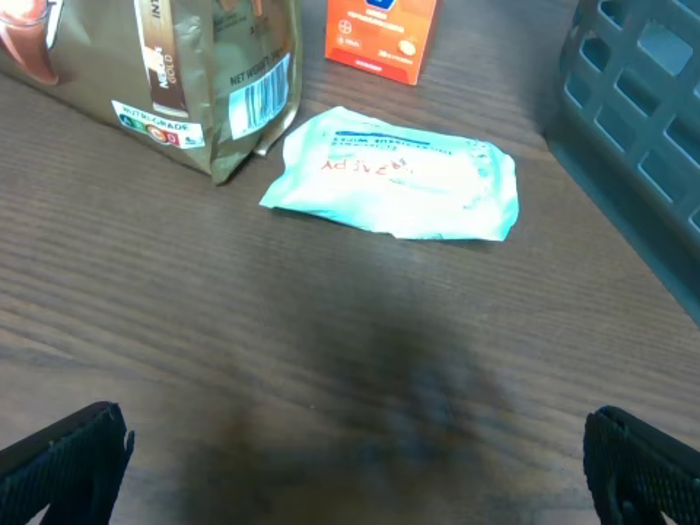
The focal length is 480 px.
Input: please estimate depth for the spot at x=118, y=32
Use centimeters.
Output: 20.1 cm
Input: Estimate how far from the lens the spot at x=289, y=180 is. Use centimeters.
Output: 24.1 cm
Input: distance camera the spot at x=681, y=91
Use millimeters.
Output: 199 mm
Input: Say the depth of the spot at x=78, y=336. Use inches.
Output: 8.0 in
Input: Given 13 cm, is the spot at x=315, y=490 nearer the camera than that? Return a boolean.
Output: false
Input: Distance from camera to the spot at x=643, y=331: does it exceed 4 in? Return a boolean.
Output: true
